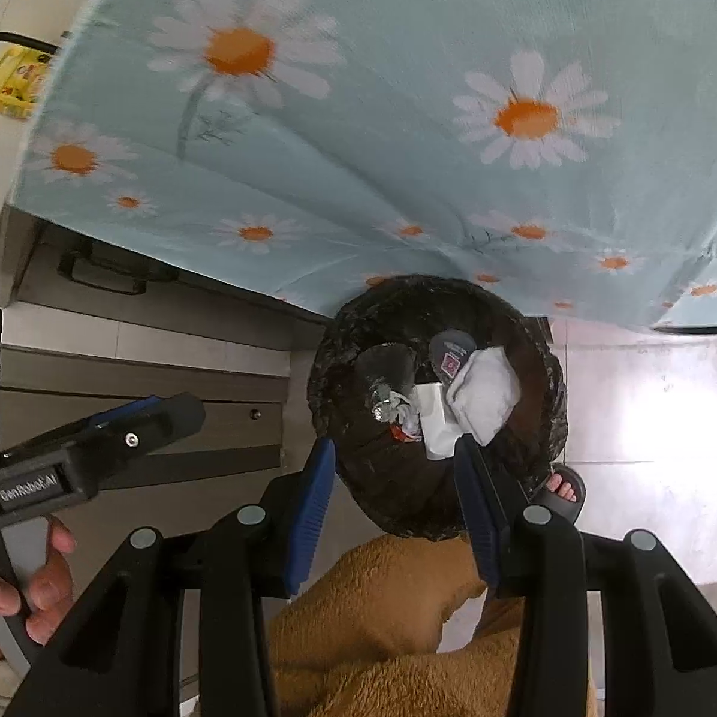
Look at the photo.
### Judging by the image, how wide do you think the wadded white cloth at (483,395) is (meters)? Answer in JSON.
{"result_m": 0.069}

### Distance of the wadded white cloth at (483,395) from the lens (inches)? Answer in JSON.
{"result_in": 14.5}

